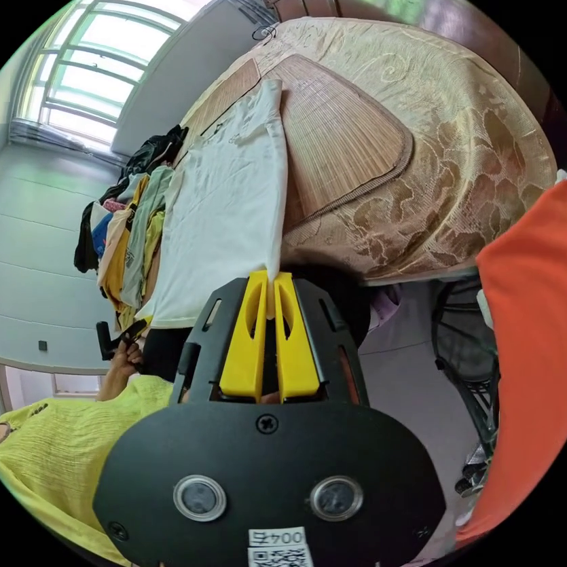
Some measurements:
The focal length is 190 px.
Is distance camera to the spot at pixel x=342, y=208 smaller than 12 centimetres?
No
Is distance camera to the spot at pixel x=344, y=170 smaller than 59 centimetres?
Yes
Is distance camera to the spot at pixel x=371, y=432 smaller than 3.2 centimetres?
No
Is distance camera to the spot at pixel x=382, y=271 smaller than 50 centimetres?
Yes
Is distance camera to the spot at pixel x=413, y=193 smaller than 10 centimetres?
No
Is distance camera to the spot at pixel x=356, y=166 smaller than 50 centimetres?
Yes
